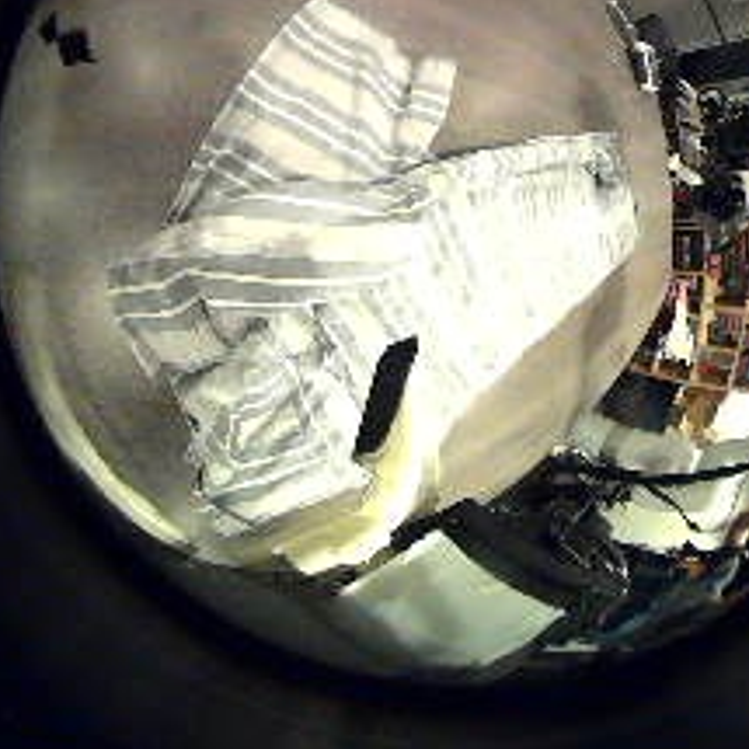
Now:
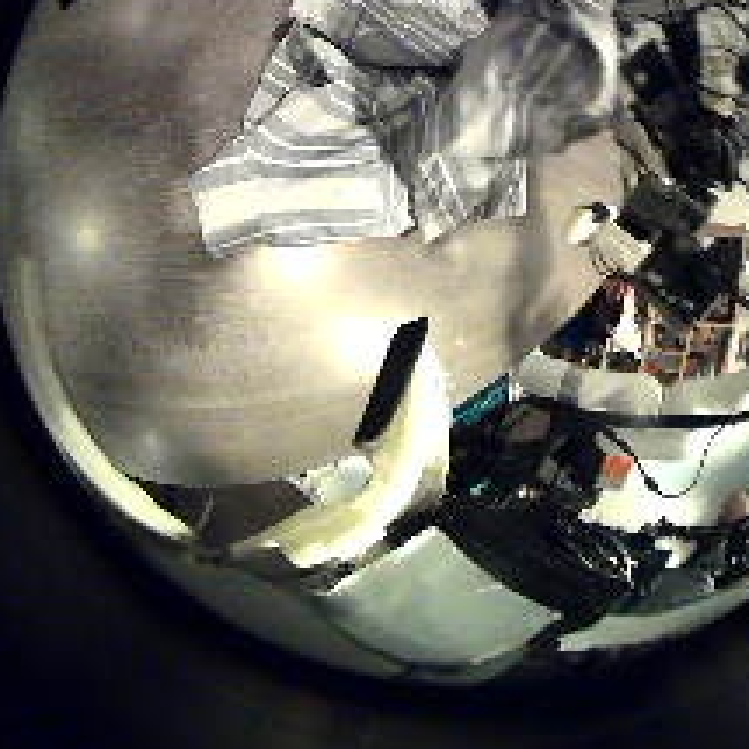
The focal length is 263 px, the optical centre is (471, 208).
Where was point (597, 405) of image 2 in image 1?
[636, 464]
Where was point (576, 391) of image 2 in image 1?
[617, 450]
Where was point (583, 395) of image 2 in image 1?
[624, 454]
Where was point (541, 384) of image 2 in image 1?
[585, 445]
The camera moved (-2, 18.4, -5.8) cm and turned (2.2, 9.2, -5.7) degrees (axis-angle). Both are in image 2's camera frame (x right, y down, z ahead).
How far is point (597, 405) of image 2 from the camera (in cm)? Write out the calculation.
Match in image 1: (636, 464)
Lens distortion: too large to triangulate
Depth ≈ 40.5 cm
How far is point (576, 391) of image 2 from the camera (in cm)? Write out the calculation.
Match in image 1: (617, 450)
Lens distortion: too large to triangulate
Depth ≈ 44.1 cm
